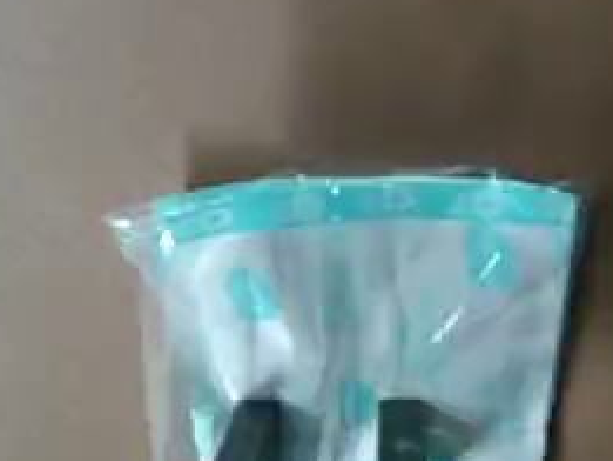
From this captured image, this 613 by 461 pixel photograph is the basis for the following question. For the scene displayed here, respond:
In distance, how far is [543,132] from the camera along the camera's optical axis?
0.13 m

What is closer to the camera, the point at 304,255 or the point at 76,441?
the point at 304,255

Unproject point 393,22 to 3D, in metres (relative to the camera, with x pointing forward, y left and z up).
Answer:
(0.124, -0.012, 0.029)

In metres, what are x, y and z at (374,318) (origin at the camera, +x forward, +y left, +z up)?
(0.139, -0.010, -0.013)

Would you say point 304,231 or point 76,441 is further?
point 76,441

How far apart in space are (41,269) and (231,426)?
0.04 metres

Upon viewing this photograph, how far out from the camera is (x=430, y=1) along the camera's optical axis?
122 mm

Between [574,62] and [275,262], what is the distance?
0.170 feet

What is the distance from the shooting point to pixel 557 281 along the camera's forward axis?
0.458ft

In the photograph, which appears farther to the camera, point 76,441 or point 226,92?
point 76,441

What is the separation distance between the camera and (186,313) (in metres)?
0.14

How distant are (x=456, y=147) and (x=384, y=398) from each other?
0.04m

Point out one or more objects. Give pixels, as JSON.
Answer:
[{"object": "small clear-and-teal packet", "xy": [348, 342]}]

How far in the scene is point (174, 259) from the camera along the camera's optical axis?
0.456 feet

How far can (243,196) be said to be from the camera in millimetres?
135

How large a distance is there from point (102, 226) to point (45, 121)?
19 mm

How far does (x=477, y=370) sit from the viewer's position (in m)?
0.14

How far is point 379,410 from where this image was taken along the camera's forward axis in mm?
151
